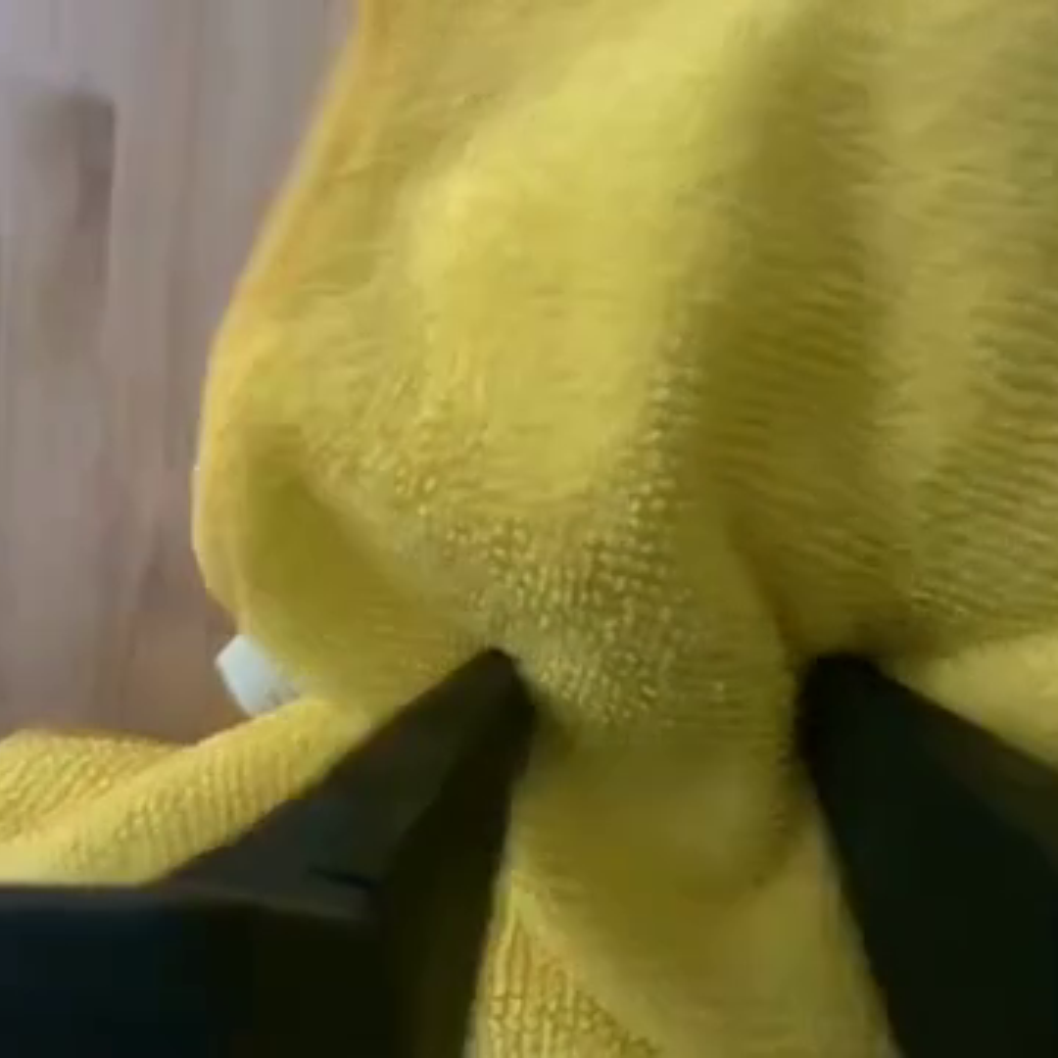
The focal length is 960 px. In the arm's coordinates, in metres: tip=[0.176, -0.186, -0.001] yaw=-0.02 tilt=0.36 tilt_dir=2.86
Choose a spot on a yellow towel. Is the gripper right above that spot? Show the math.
Yellow towel: pixel (656, 692)
Going straight down, the gripper lands at: (676, 703)
Offset right in the picture: about 0.001 m
Offset up in the picture: about 0.006 m
Picture right, in the arm's axes = (cos(yaw), sin(yaw)) = (cos(-0.02), sin(-0.02)) = (1.000, -0.020)
Picture up, in the arm's axes = (-sin(yaw), cos(yaw)) = (0.020, 1.000)
Move = offset right * picture right + offset up * picture up = 0.001 * (1.000, -0.020) + 0.006 * (0.020, 1.000) = (0.001, 0.006) m
Target = tip + move = (0.176, -0.186) + (0.001, 0.006) = (0.177, -0.180) m
Distance to move = sqrt(0.001^2 + 0.006^2) = 0.006 m
Lined up (within 0.02 m)? 0.006 < 0.02, so yes
